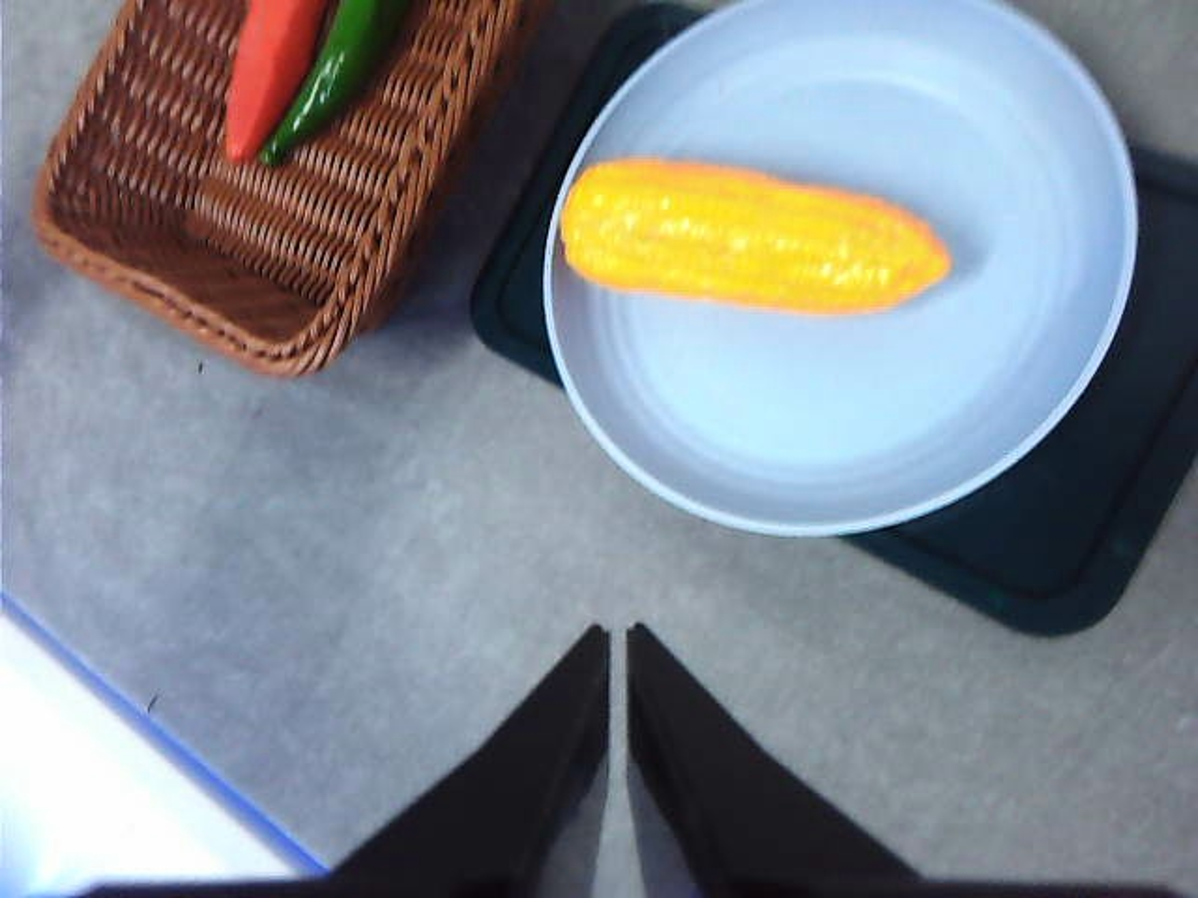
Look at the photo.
How wide should I open the fingers to get around the corn seen at (656,225)? Measure in m. Best guess: 0.043 m.
How far does the camera sit from the corn seen at (656,225)? Measure in m. 0.297 m from the camera.
What's the depth of the plate seen at (775,421) in this frame? Measure in m. I'd say 0.315 m.
How long do you think the corn seen at (656,225) is? Measure in m. Roughly 0.134 m at its longest.
Tell me how far into the scene the black tray seen at (1041,550) sits, measured from the camera. Measure in m. Close to 0.281 m.
